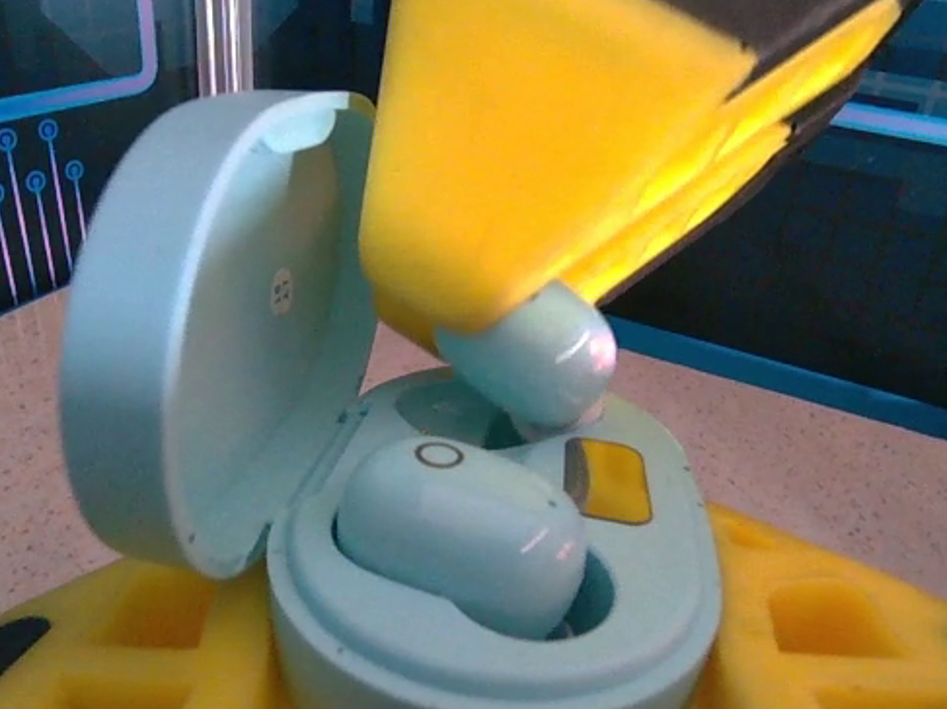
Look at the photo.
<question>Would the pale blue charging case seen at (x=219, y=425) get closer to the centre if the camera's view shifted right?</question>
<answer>No</answer>
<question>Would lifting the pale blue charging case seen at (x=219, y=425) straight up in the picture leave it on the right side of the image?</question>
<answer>No</answer>
